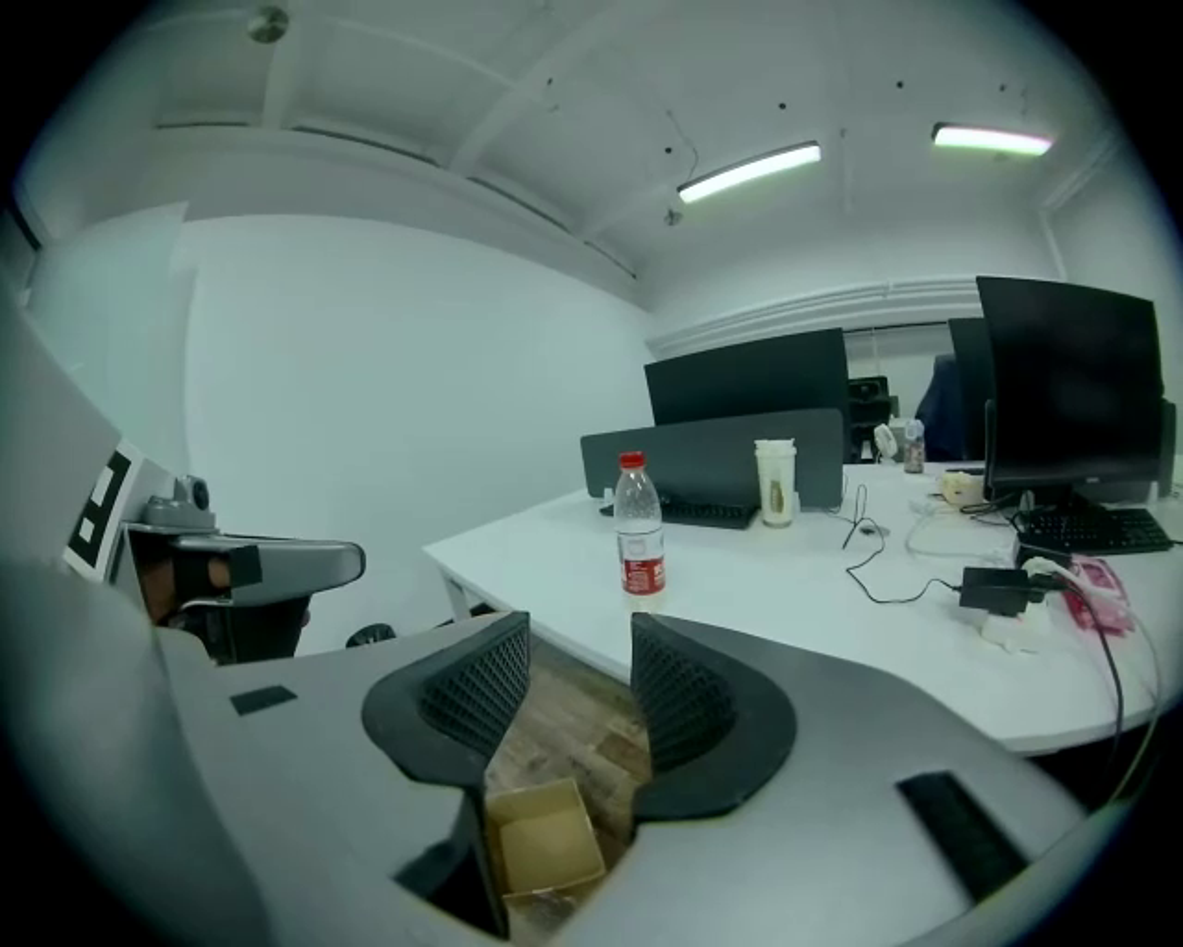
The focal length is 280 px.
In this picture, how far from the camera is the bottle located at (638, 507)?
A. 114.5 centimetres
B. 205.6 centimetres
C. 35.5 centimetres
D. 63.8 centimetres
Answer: C. 35.5 centimetres
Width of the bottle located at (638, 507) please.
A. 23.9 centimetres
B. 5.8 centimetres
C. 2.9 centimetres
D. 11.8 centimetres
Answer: B. 5.8 centimetres
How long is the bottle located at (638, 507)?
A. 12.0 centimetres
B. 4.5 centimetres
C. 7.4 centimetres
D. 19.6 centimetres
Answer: D. 19.6 centimetres
